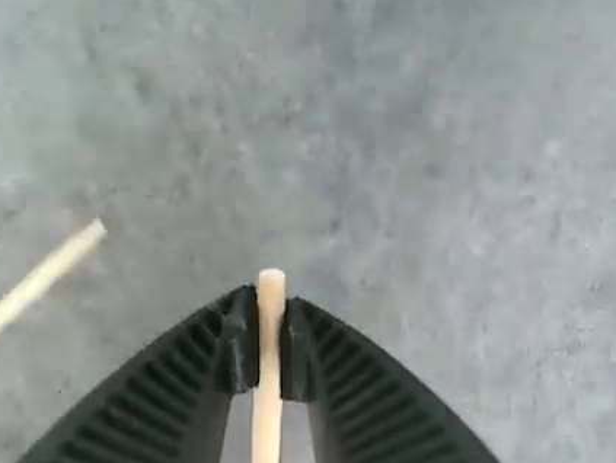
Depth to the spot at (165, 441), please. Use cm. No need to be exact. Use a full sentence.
The camera sees the spot at (165, 441) at a depth of 9cm.

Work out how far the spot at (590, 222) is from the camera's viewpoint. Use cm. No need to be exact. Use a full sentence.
The estimated depth of the spot at (590, 222) from the camera is 27cm.

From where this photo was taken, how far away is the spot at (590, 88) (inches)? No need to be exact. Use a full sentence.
The spot at (590, 88) is at a depth of 10in.

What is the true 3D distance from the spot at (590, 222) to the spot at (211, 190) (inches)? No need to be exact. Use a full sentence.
Measured in 3D, the distance from the spot at (590, 222) to the spot at (211, 190) is 6in.

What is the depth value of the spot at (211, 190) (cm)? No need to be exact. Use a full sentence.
The distance from the camera to the spot at (211, 190) is 26cm.

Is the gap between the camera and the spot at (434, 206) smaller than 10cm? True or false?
False.

